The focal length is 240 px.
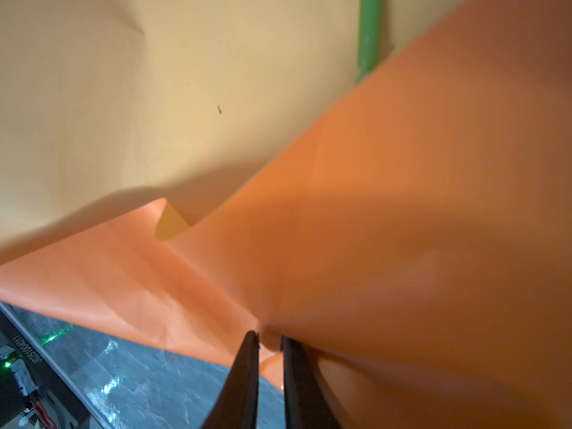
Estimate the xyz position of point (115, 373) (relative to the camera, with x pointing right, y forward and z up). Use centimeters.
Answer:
(-12.6, 17.2, -11.0)

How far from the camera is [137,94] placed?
83mm

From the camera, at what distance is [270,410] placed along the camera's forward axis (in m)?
0.115

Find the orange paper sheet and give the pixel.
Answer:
(407, 222)

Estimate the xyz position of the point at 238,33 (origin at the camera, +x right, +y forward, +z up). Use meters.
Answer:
(-0.014, 0.070, 0.051)

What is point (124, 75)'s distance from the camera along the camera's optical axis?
0.082 metres

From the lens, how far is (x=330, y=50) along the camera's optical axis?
0.216 feet

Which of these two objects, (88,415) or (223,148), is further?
(88,415)

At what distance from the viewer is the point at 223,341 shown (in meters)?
0.113

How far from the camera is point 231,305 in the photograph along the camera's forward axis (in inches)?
4.29

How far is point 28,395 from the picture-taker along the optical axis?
0.227m

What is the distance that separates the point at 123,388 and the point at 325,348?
0.175m

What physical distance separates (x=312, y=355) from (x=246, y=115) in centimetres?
8.2

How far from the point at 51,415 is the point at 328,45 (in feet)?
1.261

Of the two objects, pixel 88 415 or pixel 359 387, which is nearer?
pixel 359 387

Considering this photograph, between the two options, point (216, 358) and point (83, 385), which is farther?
point (83, 385)

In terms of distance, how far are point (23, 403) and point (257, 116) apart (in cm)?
35.2

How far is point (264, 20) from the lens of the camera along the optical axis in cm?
6.8
